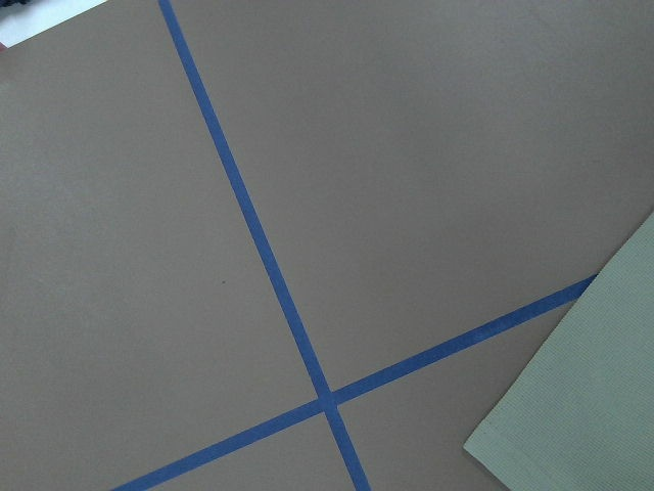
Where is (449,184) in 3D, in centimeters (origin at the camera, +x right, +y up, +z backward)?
(9.4, 4.9, -36.7)

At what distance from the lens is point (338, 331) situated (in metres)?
0.354

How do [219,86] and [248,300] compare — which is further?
[219,86]

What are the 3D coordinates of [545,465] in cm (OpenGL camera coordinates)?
(14.8, -14.8, -32.1)

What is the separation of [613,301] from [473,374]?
0.367 ft

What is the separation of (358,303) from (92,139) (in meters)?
0.266

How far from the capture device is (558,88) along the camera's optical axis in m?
0.372

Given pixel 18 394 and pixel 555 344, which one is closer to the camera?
pixel 555 344

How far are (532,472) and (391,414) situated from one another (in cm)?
10.1

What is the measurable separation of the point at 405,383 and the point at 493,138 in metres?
0.198

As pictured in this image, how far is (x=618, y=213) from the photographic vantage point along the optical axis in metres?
0.349

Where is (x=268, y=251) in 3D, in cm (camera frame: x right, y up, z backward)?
(-4.6, -0.2, -37.1)

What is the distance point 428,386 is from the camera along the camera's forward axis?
0.340 m

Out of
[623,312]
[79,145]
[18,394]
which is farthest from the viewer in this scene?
[79,145]

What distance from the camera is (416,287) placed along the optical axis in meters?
0.354

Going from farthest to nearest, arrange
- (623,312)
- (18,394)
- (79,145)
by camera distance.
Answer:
(79,145) → (18,394) → (623,312)

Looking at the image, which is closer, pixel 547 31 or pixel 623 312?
pixel 623 312

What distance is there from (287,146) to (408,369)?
19.8 centimetres

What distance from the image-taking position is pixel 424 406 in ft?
1.107

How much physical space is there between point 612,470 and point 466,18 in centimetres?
35.4

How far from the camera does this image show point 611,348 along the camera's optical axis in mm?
331

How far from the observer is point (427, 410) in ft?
1.105

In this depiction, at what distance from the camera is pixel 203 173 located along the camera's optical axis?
0.389 meters
